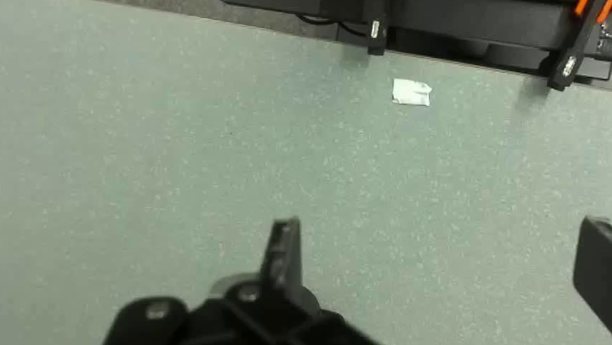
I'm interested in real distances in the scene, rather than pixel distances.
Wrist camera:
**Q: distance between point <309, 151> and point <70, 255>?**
They're about 35.5cm apart.

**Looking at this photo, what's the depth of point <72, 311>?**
I'd say 71.0cm.

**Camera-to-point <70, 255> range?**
Estimated at 70.5cm.

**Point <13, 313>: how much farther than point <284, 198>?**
Something like 12.3cm.

